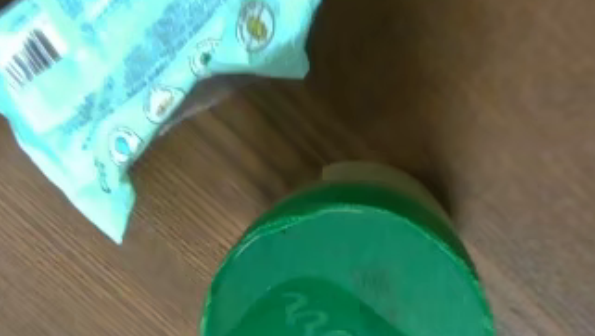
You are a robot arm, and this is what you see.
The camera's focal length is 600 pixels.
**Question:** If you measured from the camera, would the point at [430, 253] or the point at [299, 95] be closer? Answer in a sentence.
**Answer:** The nearer to the camera, of the point at [430, 253] and the point at [299, 95], is the point at [430, 253].

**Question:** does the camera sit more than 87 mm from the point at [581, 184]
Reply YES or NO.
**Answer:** YES

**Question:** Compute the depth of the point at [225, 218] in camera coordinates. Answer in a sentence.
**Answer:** Relative to the camera, the point at [225, 218] sits at a depth of 218 mm.

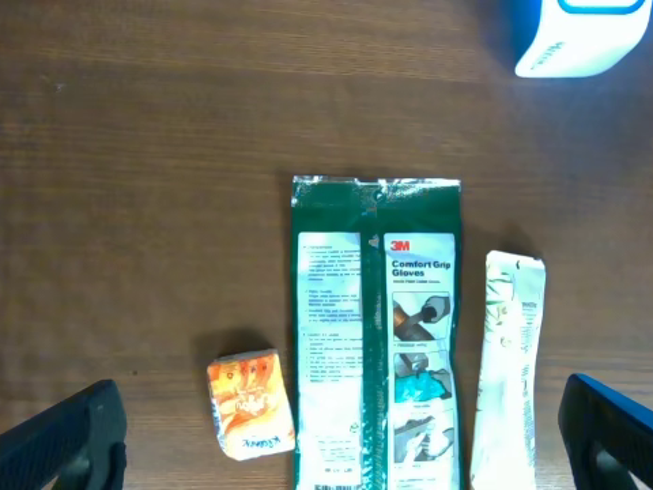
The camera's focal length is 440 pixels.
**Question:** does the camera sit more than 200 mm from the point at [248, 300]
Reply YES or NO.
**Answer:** YES

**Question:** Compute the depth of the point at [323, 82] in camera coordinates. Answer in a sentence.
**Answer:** Relative to the camera, the point at [323, 82] sits at a depth of 376 mm.

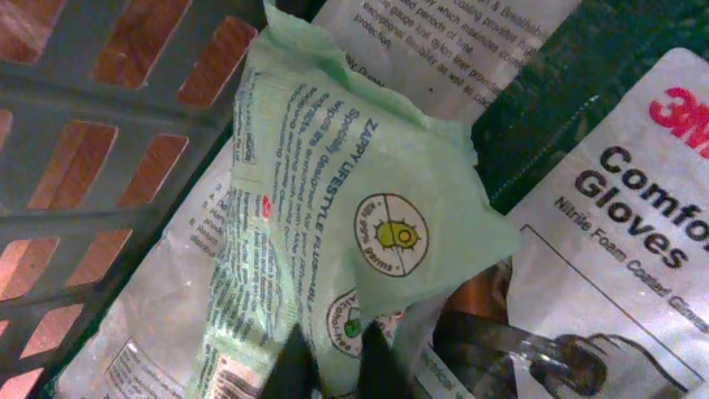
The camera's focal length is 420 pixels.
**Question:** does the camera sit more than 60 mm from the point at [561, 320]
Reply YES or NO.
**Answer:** YES

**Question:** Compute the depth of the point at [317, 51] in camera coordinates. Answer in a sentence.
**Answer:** Relative to the camera, the point at [317, 51] sits at a depth of 95 mm.

